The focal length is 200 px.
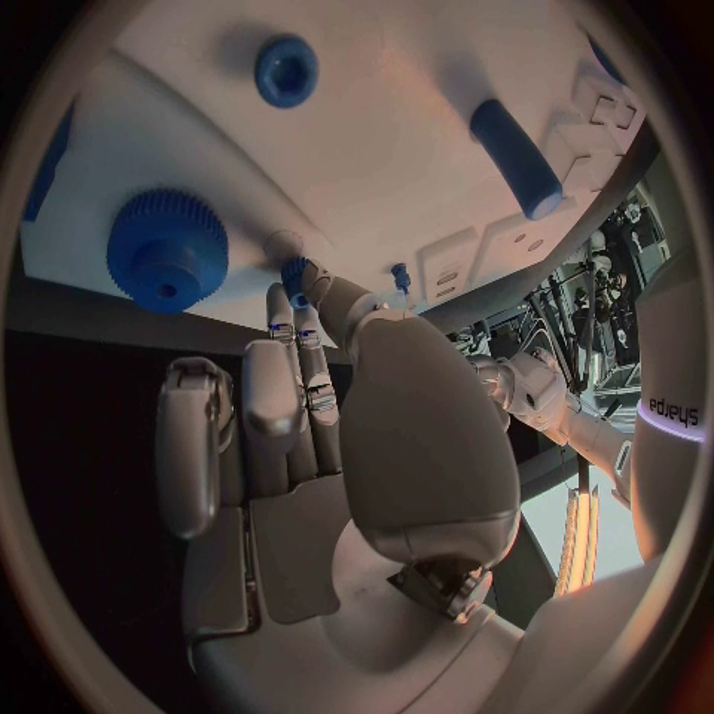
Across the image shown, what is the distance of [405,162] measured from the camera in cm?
6.8

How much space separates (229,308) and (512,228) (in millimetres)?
242

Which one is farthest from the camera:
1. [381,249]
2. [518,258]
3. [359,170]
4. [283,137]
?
[518,258]

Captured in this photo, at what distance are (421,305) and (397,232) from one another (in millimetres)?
170

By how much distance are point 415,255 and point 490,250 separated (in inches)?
3.19

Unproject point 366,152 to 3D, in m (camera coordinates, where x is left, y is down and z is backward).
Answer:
(-0.006, -0.062, -0.061)

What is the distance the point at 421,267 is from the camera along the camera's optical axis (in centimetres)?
16.5

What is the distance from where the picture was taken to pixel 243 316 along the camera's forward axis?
0.156m

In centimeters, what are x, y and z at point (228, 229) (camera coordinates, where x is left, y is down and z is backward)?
(6.0, -4.9, -8.0)

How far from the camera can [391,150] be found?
0.202 ft

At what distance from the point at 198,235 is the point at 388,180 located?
83 millimetres

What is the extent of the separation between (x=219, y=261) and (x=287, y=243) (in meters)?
0.039

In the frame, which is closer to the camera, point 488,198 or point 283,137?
point 283,137

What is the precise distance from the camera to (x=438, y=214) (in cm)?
11.1

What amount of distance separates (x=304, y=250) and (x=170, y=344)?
15.8cm

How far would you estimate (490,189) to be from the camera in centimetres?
9.6

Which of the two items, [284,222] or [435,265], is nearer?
[284,222]

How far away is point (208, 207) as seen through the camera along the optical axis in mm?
65

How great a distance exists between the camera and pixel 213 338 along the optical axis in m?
0.176

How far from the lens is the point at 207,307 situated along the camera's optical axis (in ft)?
0.409

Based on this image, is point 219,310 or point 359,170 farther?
point 219,310

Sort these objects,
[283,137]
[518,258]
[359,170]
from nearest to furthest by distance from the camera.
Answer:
[283,137] → [359,170] → [518,258]

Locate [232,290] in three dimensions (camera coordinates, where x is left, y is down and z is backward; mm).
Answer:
(81, -36, -121)
